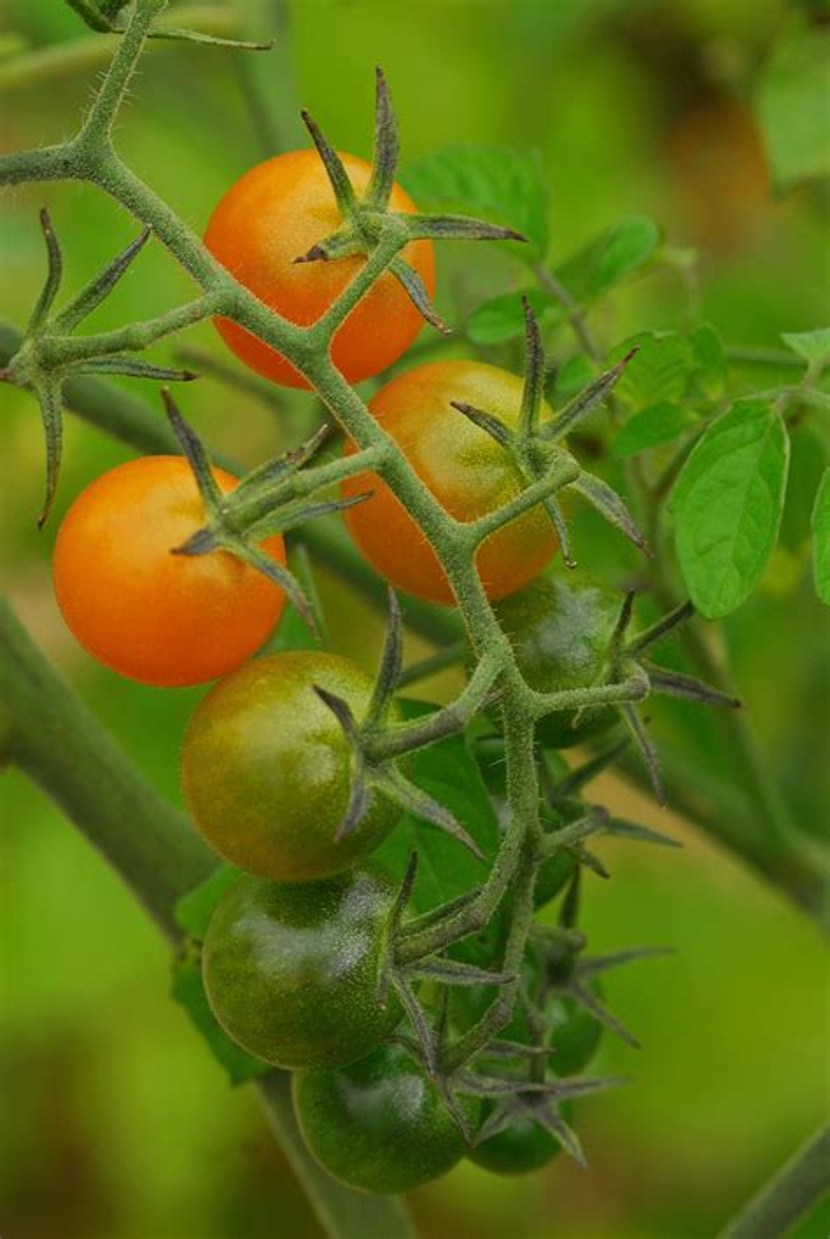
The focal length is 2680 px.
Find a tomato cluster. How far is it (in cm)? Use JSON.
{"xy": [286, 718], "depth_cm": 28.2}
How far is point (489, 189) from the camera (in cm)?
37.3
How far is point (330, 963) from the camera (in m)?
0.29
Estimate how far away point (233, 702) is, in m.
0.28
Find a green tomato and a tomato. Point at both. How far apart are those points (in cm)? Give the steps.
Green tomato: pixel (281, 769), depth ≈ 28.1 cm
Tomato: pixel (449, 480), depth ≈ 29.6 cm
Difference across the image ≈ 3.6 cm
Depth difference = 29.6 − 28.1 = 1.5 cm
Distance = √(difference across the image² + depth difference²) = √(3.6² + 1.5²) = 3.9 cm
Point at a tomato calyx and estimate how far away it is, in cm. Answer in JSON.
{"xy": [403, 737], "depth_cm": 27.1}
